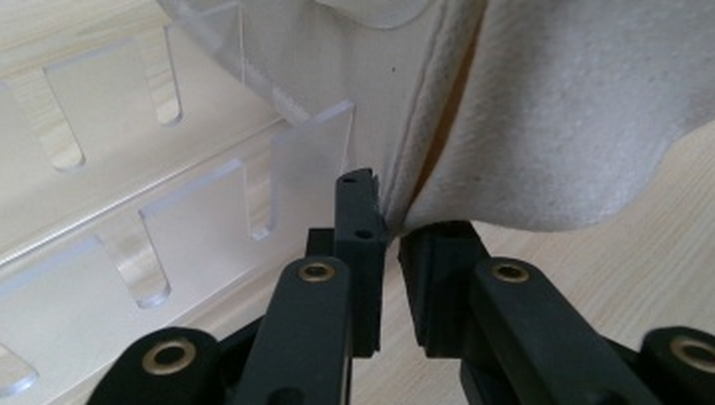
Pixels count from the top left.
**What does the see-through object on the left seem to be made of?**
It seems to be made of clear plastic.

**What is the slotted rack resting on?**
The slotted rack is resting on a light surface with a wood-grain pattern.

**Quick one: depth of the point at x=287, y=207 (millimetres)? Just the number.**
150

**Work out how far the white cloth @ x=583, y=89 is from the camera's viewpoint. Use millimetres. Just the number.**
74

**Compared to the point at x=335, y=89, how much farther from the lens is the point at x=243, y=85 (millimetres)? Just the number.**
49

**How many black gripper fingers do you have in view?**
Two black gripper fingers are in view.

